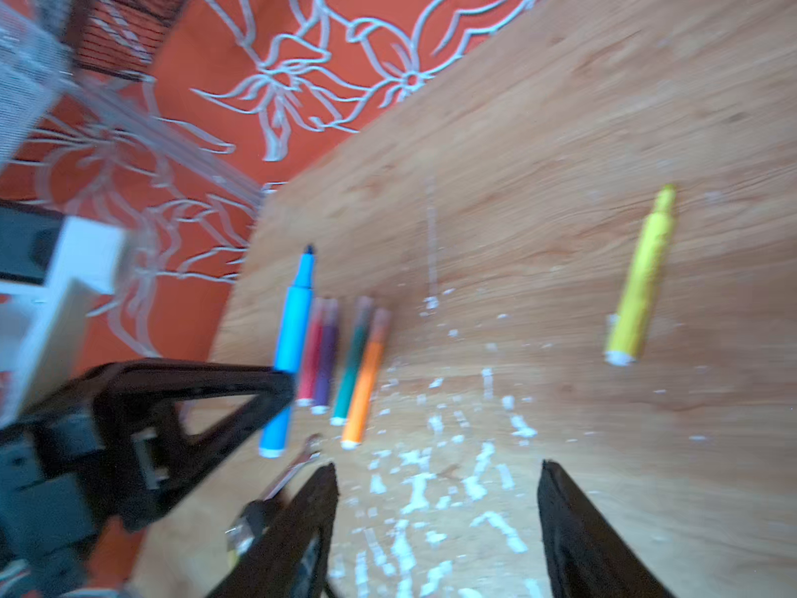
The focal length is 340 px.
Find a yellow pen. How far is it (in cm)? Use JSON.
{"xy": [639, 289], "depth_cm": 21.3}
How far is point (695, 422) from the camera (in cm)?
18.3
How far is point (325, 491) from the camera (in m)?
0.085
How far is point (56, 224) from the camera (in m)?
0.146
